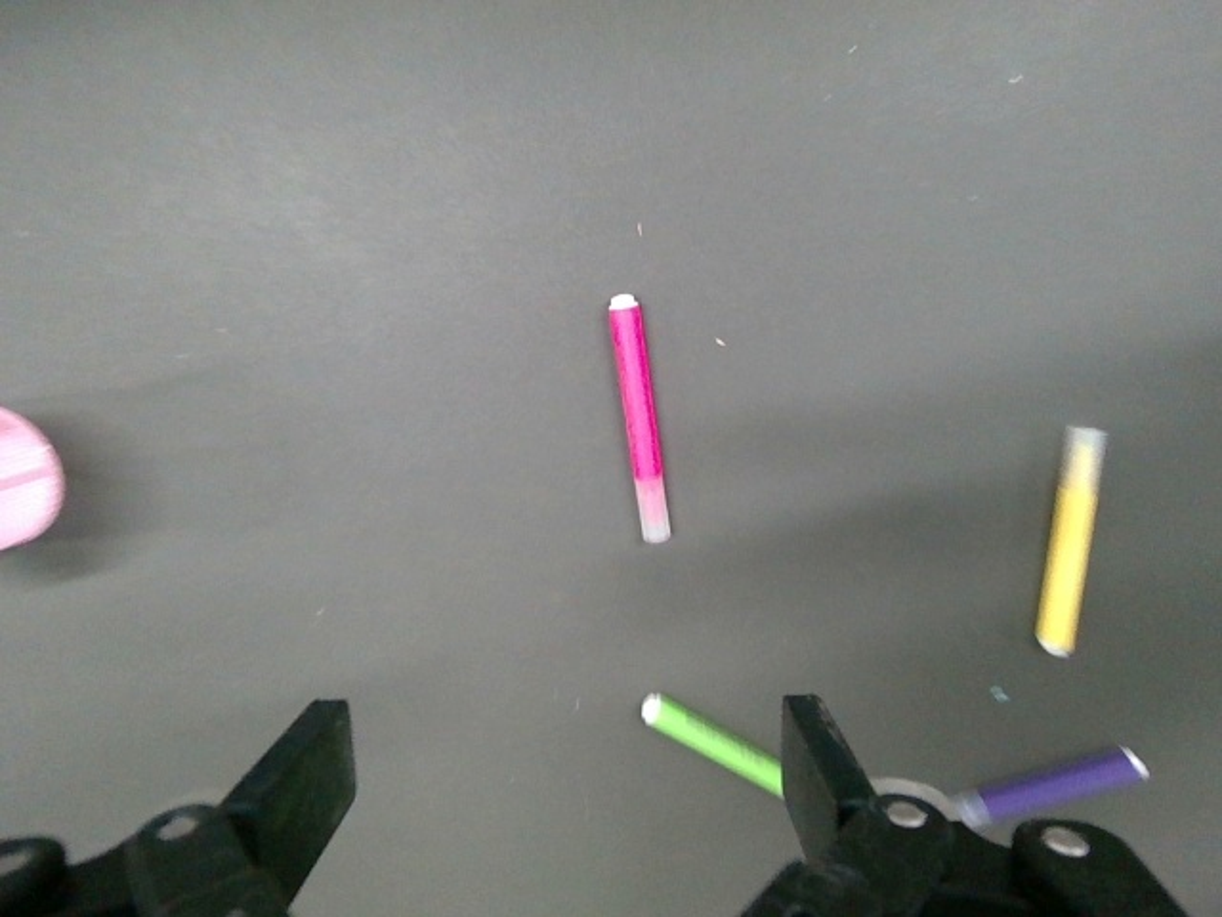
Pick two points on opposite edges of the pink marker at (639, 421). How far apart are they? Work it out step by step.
True size ≈ 13.7 cm
Edges: (622, 294), (657, 542)
Size in pixels = √((657 − 622)² + (542 − 294)²) = 250 px
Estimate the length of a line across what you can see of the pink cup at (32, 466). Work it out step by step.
True size ≈ 6.1 cm
Edges: (32, 425), (32, 537)
Size in pixels = 537 − 425 = 112 px
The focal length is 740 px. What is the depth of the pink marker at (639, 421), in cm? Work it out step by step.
Depth = focal length × true size / size in pixels = 740 × 13.7 / 250 = 40.6 cm
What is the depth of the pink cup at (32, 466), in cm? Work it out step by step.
Depth = focal length × true size / size in pixels = 740 × 6.1 / 112 = 40.3 cm
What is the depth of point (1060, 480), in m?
0.418
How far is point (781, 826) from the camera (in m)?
0.464
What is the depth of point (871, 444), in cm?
41.2
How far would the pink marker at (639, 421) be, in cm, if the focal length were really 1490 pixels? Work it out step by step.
Depth = focal length × true size / size in pixels = 1490 × 13.7 / 250 = 81.7 cm
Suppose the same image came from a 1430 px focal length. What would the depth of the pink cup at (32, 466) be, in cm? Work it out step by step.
Depth = focal length × true size / size in pixels = 1430 × 6.1 / 112 = 77.9 cm
